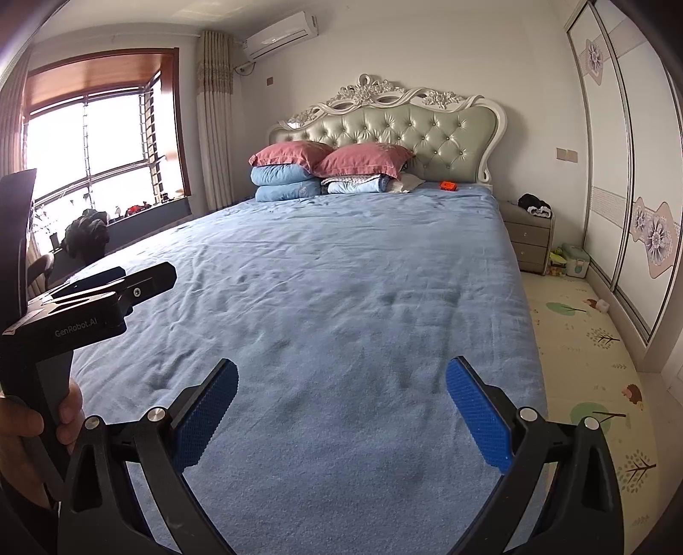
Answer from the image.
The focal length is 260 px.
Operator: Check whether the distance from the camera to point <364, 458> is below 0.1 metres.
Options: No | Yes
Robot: No
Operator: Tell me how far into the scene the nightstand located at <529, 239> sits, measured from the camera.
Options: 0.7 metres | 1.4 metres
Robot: 1.4 metres
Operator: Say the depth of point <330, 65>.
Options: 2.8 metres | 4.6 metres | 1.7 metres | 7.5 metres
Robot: 1.7 metres
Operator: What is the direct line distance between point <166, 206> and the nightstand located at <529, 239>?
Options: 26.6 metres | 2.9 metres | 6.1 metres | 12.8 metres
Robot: 2.9 metres
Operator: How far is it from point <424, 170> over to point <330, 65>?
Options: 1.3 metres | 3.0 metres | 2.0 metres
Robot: 1.3 metres
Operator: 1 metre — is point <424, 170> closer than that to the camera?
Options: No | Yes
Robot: No
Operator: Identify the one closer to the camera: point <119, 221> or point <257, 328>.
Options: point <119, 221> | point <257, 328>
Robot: point <257, 328>
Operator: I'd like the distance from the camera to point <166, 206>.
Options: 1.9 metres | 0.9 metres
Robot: 1.9 metres
